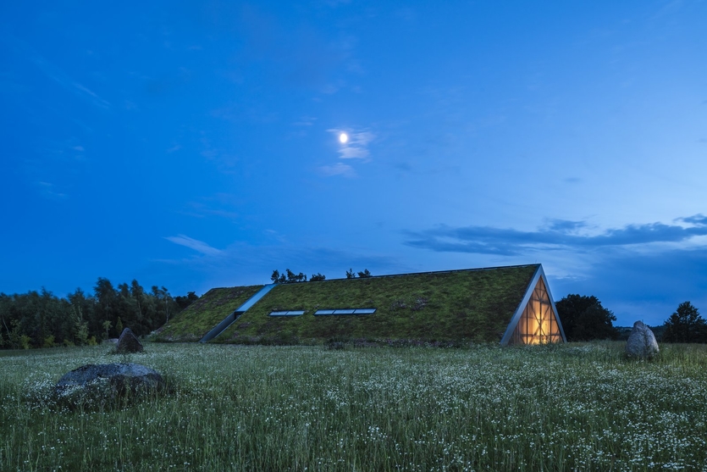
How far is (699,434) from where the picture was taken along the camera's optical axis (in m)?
9.01

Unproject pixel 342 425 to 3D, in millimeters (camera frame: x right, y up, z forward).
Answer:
(-225, -3876, 9508)

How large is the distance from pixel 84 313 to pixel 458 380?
222 ft

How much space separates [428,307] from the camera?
41750mm

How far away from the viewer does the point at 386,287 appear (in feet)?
160

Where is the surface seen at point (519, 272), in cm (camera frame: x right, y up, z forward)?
(1527, -335, 4281)

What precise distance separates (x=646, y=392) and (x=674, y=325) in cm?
4061

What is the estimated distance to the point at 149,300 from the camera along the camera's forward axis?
76375mm

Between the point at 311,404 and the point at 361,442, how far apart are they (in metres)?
3.19

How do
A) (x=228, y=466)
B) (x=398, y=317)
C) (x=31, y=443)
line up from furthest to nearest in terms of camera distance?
(x=398, y=317), (x=31, y=443), (x=228, y=466)

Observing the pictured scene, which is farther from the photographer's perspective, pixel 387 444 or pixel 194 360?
pixel 194 360

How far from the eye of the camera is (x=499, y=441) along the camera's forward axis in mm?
8711

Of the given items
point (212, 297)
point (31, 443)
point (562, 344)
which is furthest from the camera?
point (212, 297)

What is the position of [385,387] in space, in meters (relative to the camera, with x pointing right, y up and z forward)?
(0.92, -4.35, 13.35)

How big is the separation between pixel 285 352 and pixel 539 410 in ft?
66.4

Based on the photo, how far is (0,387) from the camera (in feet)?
50.1

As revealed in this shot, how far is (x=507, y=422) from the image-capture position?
387 inches

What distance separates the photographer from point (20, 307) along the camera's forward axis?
61.9m

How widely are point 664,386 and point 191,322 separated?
49478mm

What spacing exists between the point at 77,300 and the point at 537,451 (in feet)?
239

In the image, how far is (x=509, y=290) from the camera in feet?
131

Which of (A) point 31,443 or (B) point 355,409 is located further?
(B) point 355,409
